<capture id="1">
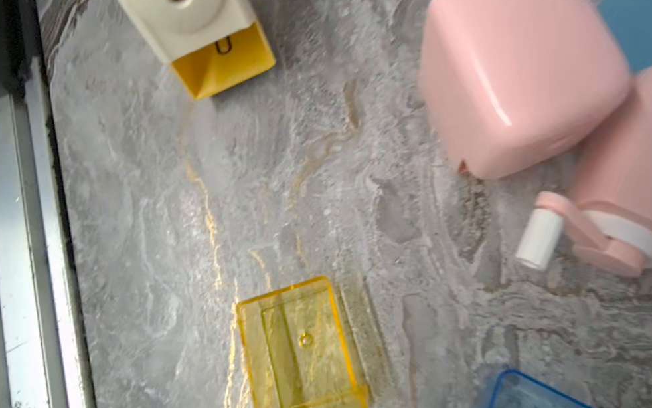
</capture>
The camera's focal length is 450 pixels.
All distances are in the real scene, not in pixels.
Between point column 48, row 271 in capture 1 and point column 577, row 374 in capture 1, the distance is 26.9 centimeters.
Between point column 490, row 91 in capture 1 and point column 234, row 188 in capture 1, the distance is 13.9 centimeters.
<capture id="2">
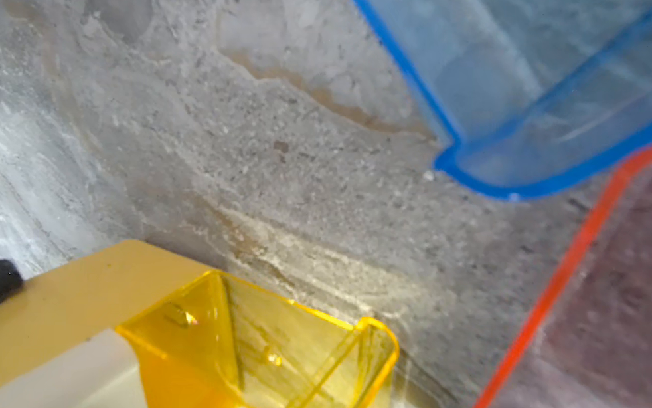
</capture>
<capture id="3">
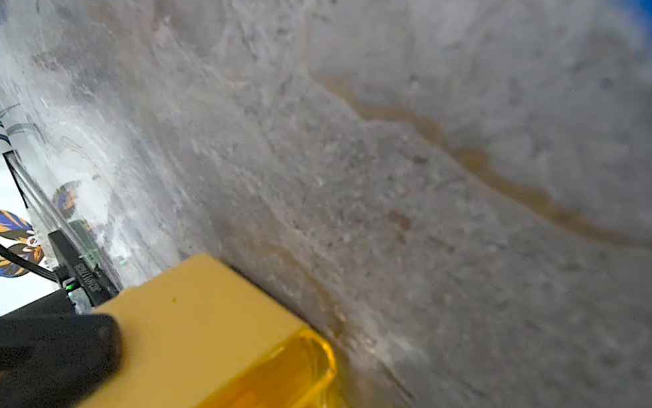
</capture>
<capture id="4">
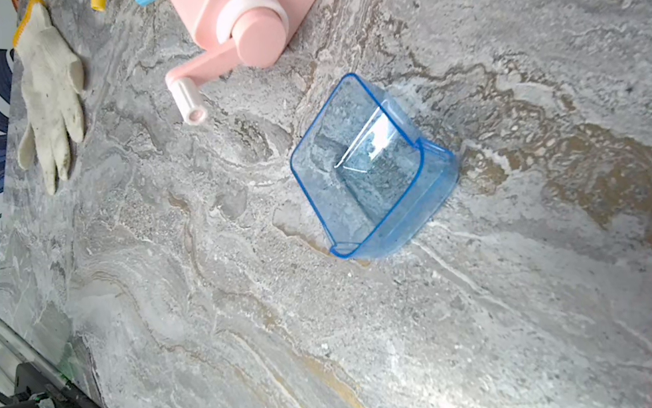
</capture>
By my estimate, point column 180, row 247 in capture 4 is 30.8 centimeters from the camera.
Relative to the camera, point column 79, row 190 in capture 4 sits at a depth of 42.9 centimeters.
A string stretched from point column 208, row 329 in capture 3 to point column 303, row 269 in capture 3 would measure 2.7 centimeters.
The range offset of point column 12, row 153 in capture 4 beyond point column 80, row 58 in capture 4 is 13.5 centimeters.
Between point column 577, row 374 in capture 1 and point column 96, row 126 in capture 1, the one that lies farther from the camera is point column 96, row 126 in capture 1.
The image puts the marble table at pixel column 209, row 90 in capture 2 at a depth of 11.4 centimeters.
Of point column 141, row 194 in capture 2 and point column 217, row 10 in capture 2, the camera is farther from point column 141, row 194 in capture 2.
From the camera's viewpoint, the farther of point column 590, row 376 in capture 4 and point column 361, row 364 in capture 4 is point column 361, row 364 in capture 4.
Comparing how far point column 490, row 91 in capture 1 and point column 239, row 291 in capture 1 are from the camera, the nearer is point column 490, row 91 in capture 1.
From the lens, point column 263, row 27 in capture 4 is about 21.3 centimeters away.
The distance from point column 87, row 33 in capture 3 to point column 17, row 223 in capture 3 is 51.2 centimeters.
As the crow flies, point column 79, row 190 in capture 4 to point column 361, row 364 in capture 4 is 34.4 centimeters.
